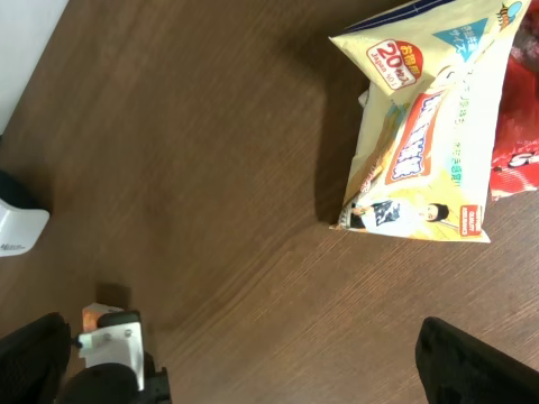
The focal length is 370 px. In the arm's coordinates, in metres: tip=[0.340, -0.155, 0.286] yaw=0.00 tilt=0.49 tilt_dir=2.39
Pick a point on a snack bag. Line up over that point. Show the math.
Snack bag: pixel (428, 49)
Spot straight below the gripper: (343, 213)
Gap right in the image ≈ 0.057 m
Gap up in the image ≈ 0.121 m
Image right, in the arm's axes = (cos(yaw), sin(yaw)) = (cos(0.00), sin(0.00)) = (1.000, 0.000)
Image up, in the arm's axes = (-sin(yaw), cos(yaw)) = (0.000, 1.000)
Move = gap right · image right + gap up · image up = 0.057 · (1.000, 0.000) + 0.121 · (0.000, 1.000) = (0.057, 0.121) m
Target = tip + move = (0.340, -0.155) + (0.057, 0.121) = (0.397, -0.034) m
Distance to move = √(0.057² + 0.121²) = 0.134 m
Already lined up (within 0.02 m)? 0.134 ≥ 0.02, so no
